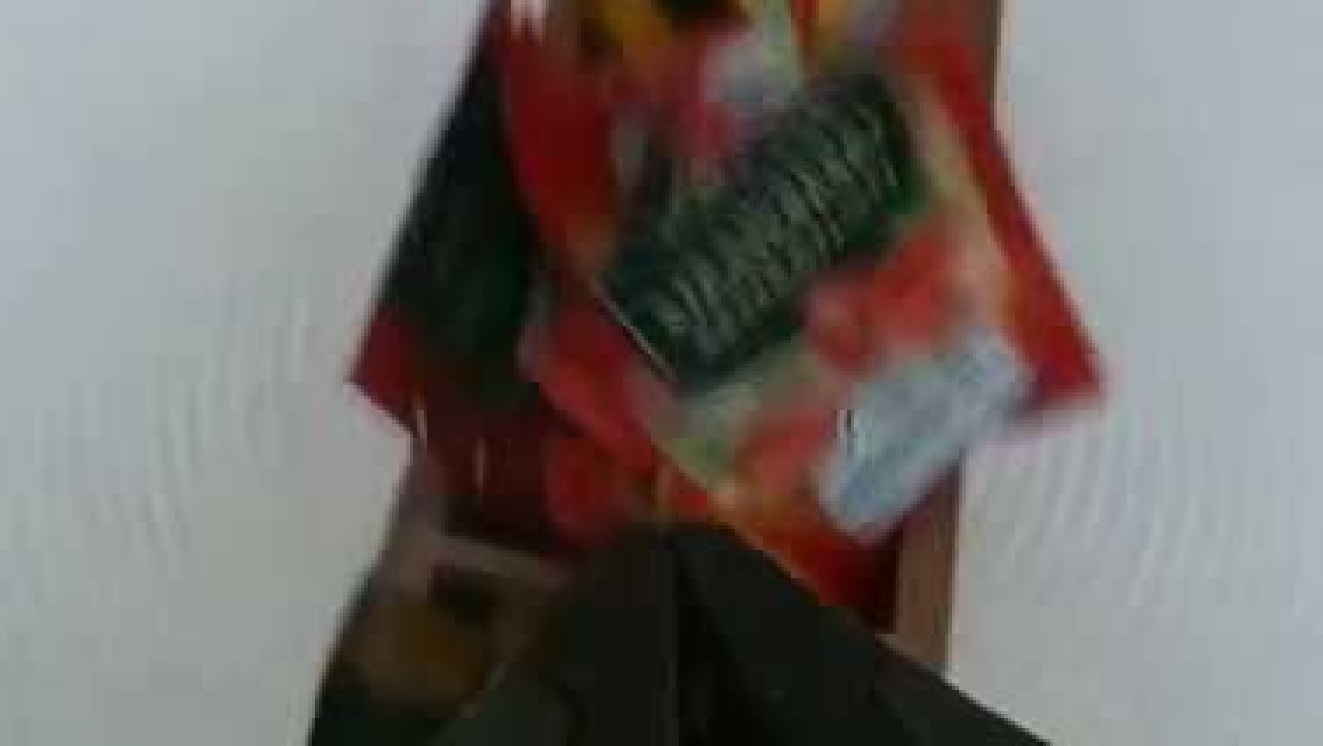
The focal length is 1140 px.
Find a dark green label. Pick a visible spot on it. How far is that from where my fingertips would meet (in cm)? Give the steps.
Where the fingertips would meet: at (654, 552), depth ≈ 11.0 cm
Dark green label: at (722, 257), depth ≈ 12.1 cm
Forward = object depth − fingertip depth = 12.1 − 11.0 = 1.1 cm
Right of the fingertips ≈ 0.8 cm
Down from the fingertips ≈ -2.9 cm
Total distance = √(forward² + right² + down²) = √(1.1² + 0.8² + (-2.9)²) = 3.2 cm
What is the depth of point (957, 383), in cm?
12.6
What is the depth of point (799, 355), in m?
0.123
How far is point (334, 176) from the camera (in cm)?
23.9
